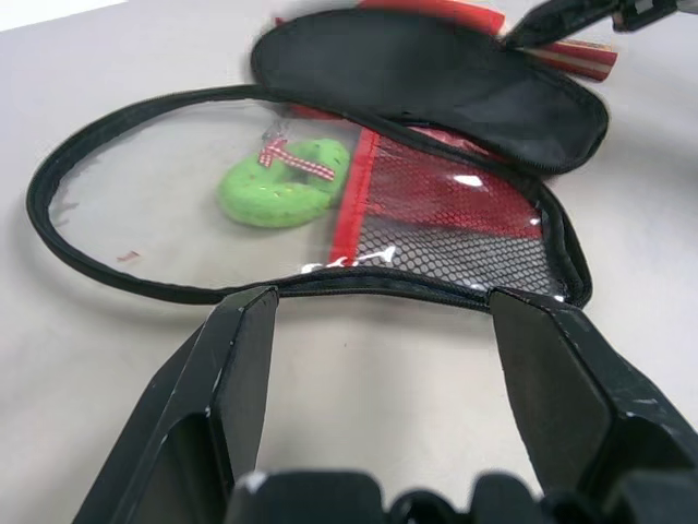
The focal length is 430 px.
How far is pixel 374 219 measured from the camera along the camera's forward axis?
0.206 metres

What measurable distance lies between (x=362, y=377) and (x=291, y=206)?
0.088 m

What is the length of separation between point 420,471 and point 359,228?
104 mm

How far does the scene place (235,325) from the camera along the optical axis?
0.074m

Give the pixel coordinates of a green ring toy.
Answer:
[283, 179]

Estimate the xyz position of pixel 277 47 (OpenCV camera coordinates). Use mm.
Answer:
(-56, -169, 332)

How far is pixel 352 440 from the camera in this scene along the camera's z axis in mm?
151

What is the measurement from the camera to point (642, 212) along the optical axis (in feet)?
0.859

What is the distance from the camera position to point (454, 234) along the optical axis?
21.1 centimetres

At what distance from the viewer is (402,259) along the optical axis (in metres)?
0.192

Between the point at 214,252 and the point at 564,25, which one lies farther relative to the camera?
the point at 564,25

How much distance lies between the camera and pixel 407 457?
0.486 feet

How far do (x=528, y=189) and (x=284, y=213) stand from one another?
0.449 ft

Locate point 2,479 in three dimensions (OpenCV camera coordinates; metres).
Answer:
(-0.110, 0.068, 0.135)

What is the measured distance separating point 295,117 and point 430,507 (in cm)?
25.3

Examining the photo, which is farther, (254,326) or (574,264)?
(574,264)

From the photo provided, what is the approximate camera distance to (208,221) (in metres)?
0.216

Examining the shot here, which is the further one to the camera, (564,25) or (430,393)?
(564,25)
